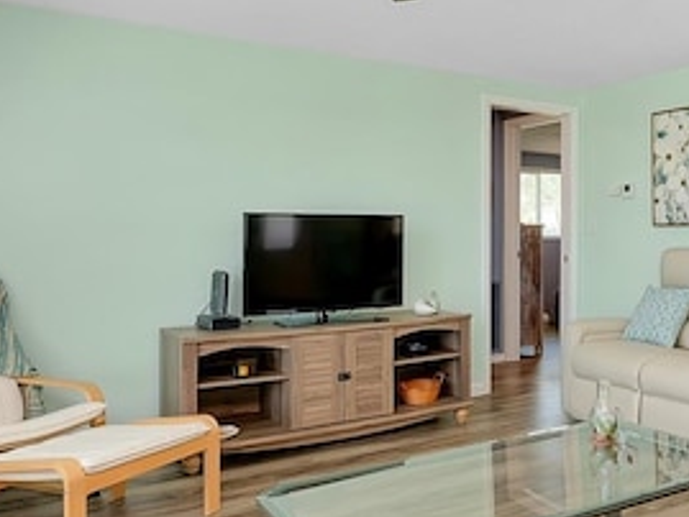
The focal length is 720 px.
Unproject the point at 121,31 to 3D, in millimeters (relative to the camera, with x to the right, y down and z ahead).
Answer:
(-1113, -1203, 4128)

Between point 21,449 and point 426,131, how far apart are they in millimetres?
2963

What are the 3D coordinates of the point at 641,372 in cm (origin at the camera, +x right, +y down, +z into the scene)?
(159, 62, 362)

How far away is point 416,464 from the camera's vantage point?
7.67 feet

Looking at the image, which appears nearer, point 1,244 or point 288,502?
point 288,502

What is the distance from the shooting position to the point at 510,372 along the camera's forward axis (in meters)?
5.89

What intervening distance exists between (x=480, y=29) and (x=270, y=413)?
7.94ft

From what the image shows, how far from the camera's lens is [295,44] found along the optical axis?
4.42 metres

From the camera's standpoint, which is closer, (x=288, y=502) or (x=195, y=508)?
(x=288, y=502)

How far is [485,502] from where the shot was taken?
198 centimetres

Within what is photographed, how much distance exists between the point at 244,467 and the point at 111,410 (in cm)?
82

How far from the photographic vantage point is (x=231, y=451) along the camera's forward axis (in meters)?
3.92

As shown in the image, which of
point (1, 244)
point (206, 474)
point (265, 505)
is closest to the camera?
point (265, 505)

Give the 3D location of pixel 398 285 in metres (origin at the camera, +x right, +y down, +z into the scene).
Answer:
(0.36, 0.16, 4.53)

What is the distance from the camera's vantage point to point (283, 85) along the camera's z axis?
450cm

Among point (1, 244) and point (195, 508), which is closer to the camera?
point (195, 508)

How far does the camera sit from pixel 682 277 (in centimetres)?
422

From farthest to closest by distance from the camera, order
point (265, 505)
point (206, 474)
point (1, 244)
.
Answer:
point (1, 244) → point (206, 474) → point (265, 505)

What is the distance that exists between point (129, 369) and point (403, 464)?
227cm

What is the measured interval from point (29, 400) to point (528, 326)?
4555mm

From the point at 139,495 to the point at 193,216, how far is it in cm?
152

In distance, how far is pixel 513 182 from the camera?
6507 mm

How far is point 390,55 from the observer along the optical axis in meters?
4.53
